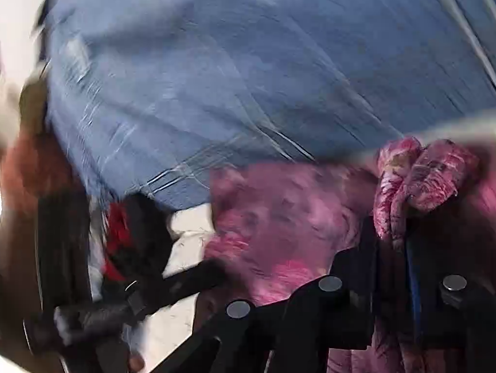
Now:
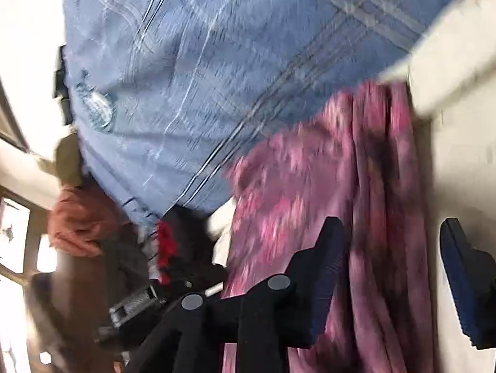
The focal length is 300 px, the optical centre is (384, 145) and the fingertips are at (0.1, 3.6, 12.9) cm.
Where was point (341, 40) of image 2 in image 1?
[433, 70]
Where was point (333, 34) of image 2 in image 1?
[427, 61]
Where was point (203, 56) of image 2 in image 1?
[232, 34]
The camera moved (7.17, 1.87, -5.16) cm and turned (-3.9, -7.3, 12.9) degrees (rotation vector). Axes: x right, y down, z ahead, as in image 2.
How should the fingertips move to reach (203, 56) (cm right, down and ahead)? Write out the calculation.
In image 1: (232, 34)
Lens distortion: too large to triangulate
Estimated depth ≈ 24.2 cm
Right of the camera ≈ -17.5 cm
Down from the camera ≈ -8.6 cm
Offset = (right, down, depth) - fingertips = (-17.5, -8.6, 24.2) - (0.1, 3.6, 12.9) = (-17.6, -12.2, 11.3) cm
Between the fingers? no
